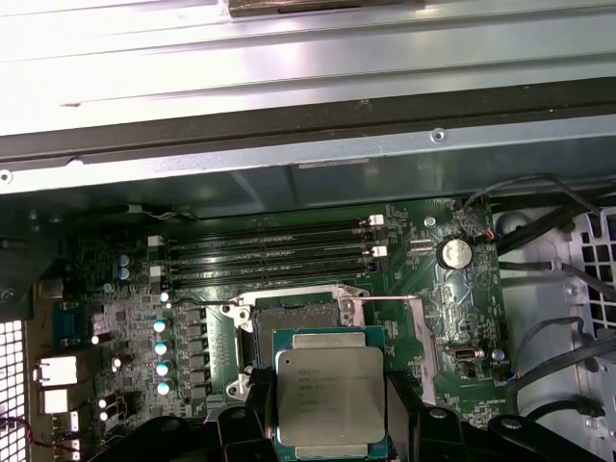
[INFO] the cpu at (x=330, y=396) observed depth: 0.148 metres
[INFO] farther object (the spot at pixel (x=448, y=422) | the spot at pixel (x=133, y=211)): The spot at pixel (x=133, y=211)
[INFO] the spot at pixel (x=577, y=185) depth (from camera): 0.248 metres
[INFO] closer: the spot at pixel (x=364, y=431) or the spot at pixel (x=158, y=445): The spot at pixel (x=158, y=445)
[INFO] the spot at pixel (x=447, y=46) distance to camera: 0.293 metres
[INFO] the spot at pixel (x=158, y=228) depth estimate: 0.268 metres
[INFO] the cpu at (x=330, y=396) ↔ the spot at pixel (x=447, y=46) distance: 0.274 metres
